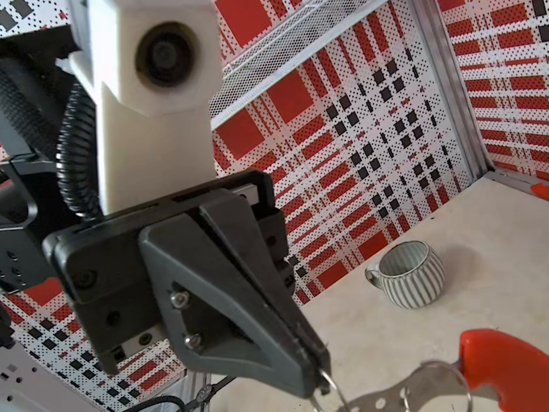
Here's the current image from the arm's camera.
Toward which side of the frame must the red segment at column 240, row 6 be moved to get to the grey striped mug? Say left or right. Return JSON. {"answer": "right"}
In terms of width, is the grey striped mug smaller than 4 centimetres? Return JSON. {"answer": false}
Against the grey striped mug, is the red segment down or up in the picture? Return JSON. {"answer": "up"}
